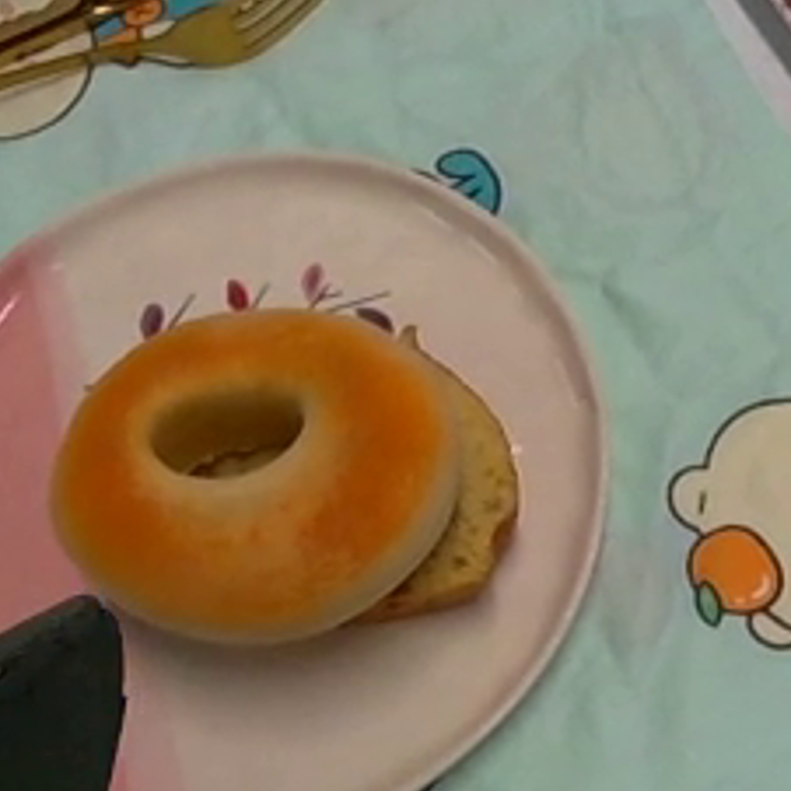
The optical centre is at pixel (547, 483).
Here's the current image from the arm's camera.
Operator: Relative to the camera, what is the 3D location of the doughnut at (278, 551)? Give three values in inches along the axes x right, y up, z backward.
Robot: (-2.4, -0.6, -12.1)
